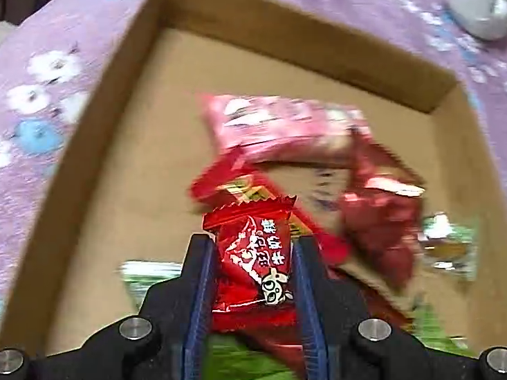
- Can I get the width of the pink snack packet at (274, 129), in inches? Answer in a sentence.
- In reality, the pink snack packet at (274, 129) is 1.2 inches wide.
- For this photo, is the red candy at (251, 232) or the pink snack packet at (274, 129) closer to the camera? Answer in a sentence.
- Of the red candy at (251, 232) and the pink snack packet at (274, 129), nearest the camera position is the red candy.
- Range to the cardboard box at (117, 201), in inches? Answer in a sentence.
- Measured from the camera, the cardboard box at (117, 201) is 6.7 inches away.
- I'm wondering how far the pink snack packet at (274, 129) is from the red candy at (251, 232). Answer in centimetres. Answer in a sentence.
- A string stretched from the red candy at (251, 232) to the pink snack packet at (274, 129) would measure 8.1 centimetres.
